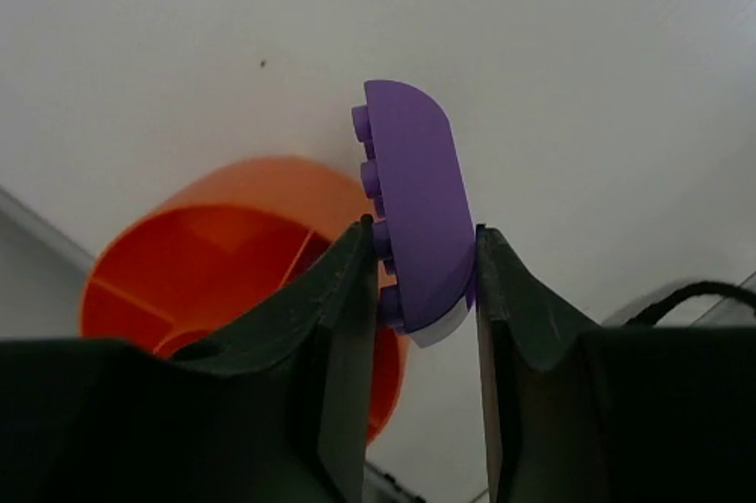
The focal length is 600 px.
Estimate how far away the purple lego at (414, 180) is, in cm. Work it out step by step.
Actual span ≈ 6.2 cm
Opposite edges: (401, 84), (436, 341)
Apparent span = sqrt((436 - 401)^2 + (341 - 84)^2) = 259 px
Distance = focal length * actual span / apparent span = 600 * 6.2 / 259 = 14.4 cm
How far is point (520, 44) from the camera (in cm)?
31.2
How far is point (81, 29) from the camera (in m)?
0.32
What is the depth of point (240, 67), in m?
0.32
